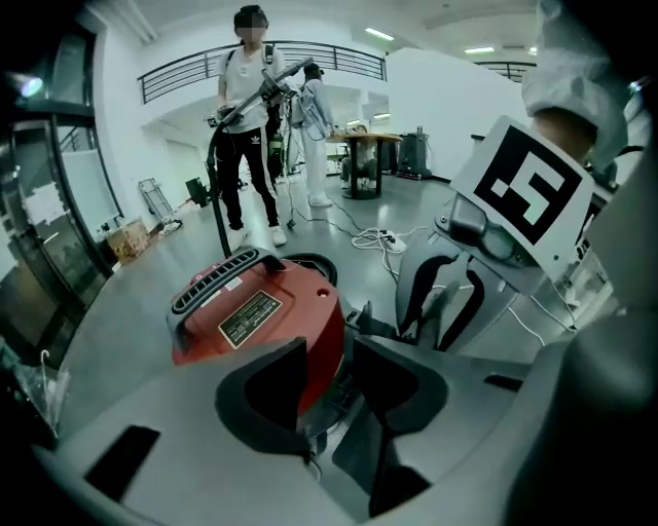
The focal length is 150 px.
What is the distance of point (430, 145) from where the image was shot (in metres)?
2.799

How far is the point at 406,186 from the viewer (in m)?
2.462

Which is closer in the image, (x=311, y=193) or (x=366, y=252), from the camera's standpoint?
(x=366, y=252)

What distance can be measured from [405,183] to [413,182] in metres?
0.279

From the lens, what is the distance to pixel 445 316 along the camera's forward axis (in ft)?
1.818

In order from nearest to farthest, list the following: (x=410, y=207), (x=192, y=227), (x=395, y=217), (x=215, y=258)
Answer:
1. (x=215, y=258)
2. (x=395, y=217)
3. (x=410, y=207)
4. (x=192, y=227)

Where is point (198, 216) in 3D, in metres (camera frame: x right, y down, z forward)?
(-2.485, -0.855, 2.394)

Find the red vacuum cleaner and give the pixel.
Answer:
[261, 307]

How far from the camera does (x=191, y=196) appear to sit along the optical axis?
3.724 meters

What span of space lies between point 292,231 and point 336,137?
114.9 centimetres

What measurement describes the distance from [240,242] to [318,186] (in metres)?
1.080

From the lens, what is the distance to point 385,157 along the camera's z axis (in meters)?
3.556

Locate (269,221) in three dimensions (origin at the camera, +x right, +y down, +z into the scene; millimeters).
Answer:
(-463, -310, 1151)

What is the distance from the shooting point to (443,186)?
2.550m

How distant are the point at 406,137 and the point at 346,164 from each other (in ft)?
6.134

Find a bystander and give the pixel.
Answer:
[247,112]

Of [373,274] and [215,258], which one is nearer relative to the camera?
[373,274]

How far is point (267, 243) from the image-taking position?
1.196 metres

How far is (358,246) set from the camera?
104.9 cm

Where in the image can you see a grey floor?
(123,338)
